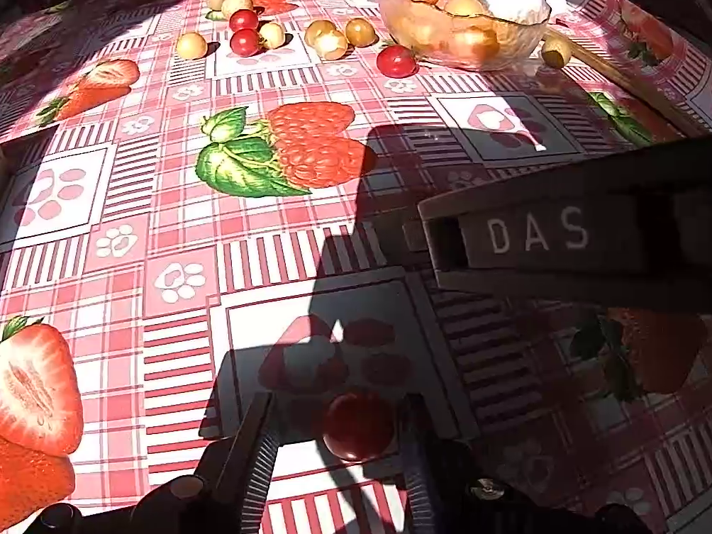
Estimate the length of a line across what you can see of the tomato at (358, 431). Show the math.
Actual size ≈ 2.1 cm
Edge pixels: (355, 464), (363, 389)
Size in pixels = sqrt((363 - 355)^2 + (464 - 389)^2) = 75 px
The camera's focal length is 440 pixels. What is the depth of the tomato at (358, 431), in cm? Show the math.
Distance from the camera = focal length * actual size / size in pixels = 440 * 2.1 / 75 = 12.3 cm
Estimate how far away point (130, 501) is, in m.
0.11
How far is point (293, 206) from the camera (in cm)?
18.2
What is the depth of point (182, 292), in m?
0.16
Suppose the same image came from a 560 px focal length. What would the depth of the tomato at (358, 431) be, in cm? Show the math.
Distance from the camera = focal length * actual size / size in pixels = 560 * 2.1 / 75 = 15.7 cm
